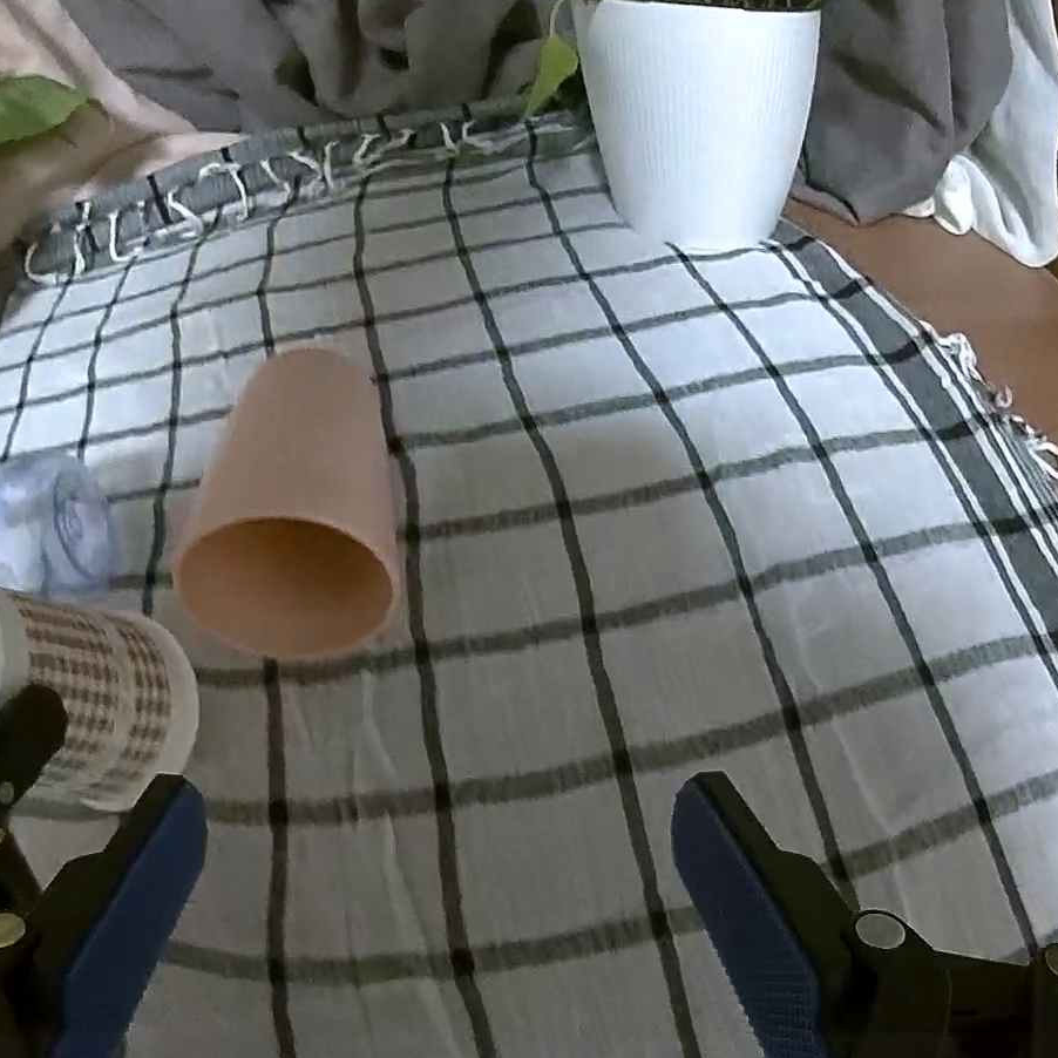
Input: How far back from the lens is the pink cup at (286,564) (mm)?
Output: 268
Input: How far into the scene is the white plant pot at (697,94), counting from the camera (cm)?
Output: 28.7
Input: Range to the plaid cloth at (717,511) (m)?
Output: 0.266
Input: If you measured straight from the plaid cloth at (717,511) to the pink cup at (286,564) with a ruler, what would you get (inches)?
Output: 6.6
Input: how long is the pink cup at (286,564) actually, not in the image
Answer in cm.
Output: 11.9
